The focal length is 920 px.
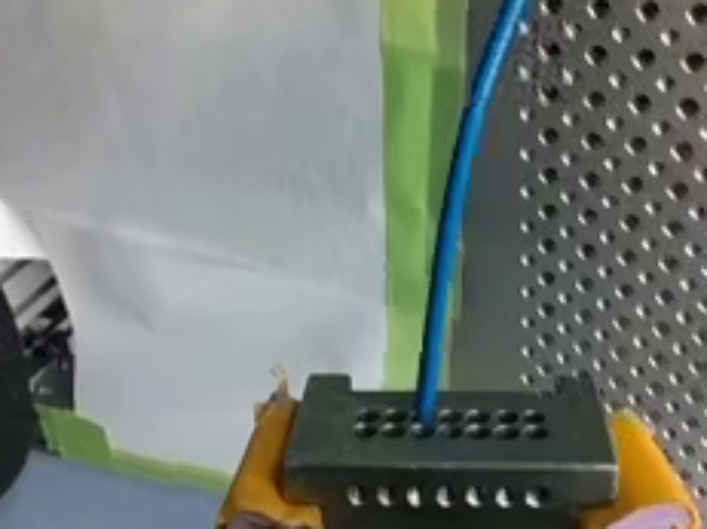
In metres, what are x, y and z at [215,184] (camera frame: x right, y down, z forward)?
(-0.079, -0.046, 0.544)

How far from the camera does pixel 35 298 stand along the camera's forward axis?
2.295 feet

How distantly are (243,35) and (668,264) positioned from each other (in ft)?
0.79

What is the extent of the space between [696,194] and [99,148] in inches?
13.76

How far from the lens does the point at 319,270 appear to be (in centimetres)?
53.8

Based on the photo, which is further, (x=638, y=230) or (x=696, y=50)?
(x=638, y=230)

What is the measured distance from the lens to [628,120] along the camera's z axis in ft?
1.32

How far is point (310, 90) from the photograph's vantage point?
472mm

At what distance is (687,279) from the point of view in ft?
1.44

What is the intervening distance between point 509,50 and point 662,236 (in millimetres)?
114

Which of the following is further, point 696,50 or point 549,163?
point 549,163

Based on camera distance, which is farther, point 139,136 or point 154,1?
point 139,136

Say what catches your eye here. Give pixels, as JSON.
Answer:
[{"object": "connector", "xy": [451, 441]}]

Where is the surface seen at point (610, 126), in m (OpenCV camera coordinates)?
(0.116, -0.062, 0.411)

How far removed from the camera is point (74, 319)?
700 millimetres

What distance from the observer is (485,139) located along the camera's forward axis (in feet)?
1.44

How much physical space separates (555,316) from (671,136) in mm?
122

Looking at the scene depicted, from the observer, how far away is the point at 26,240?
665 millimetres
